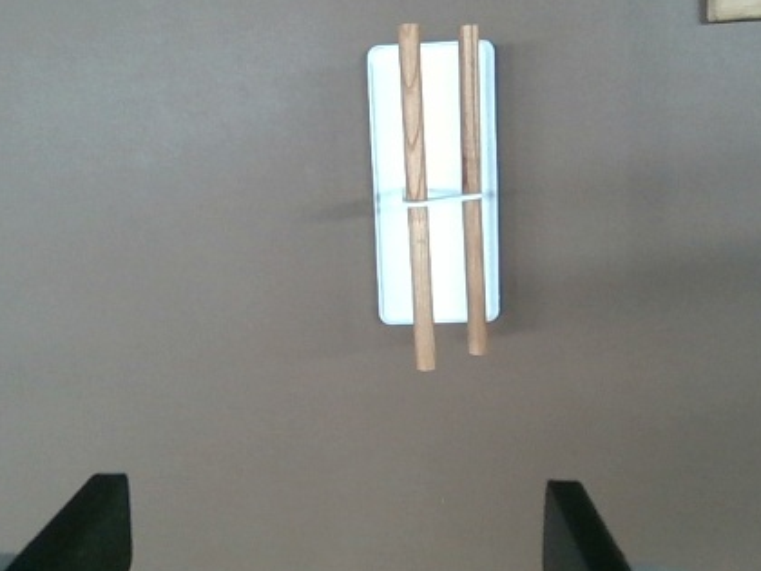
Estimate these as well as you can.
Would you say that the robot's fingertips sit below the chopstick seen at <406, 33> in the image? yes
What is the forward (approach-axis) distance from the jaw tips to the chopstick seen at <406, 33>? 0.323 metres
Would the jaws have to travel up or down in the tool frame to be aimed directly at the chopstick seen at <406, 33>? up
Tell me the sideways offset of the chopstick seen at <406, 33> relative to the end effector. right 0.026 metres
